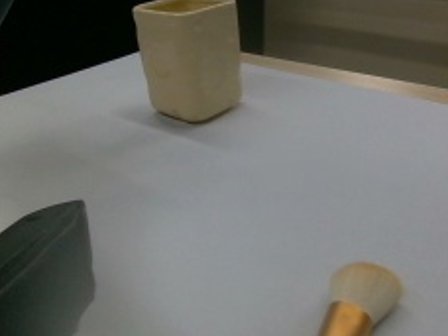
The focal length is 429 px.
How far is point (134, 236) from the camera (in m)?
0.29
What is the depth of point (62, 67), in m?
0.90
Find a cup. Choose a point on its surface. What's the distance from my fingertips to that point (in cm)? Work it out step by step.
Where the fingertips would meet: pixel (294, 210), depth ≈ 11.2 cm
Cup: pixel (189, 55), depth ≈ 39.4 cm
Ahead = object depth - fingertip depth = 39.4 - 11.2 = 28.2 cm
Right of the fingertips ≈ -7.4 cm
Down from the fingertips ≈ -12.6 cm
Total distance = √(ahead² + right² + down²) = √(28.2² + (-7.4)² + (-12.6)²) = 31.8 cm
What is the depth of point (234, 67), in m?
0.44
